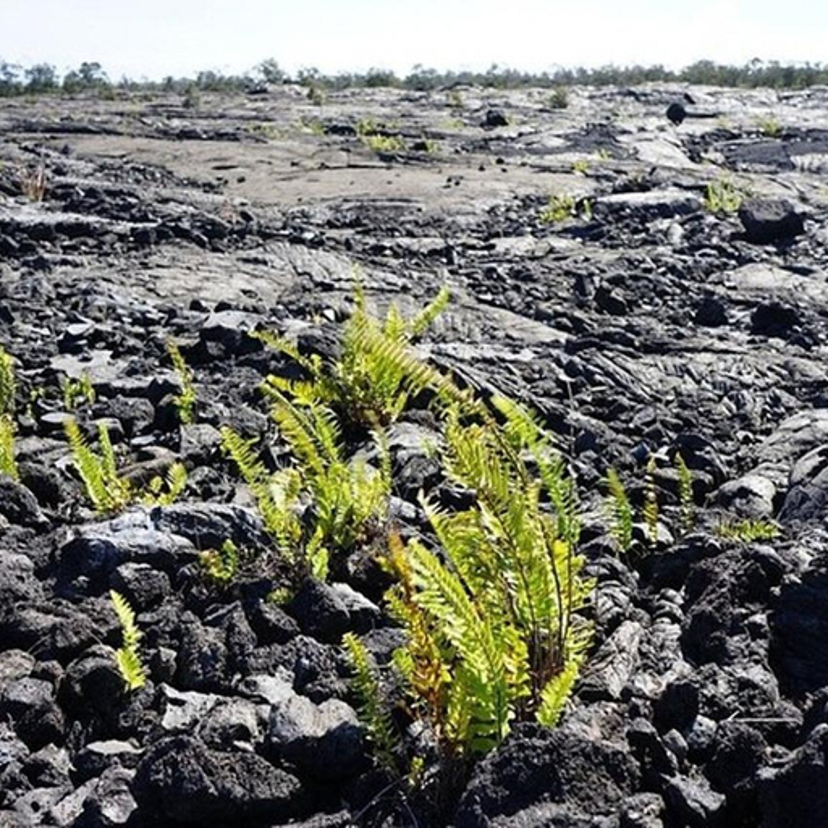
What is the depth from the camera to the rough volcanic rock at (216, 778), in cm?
220.3
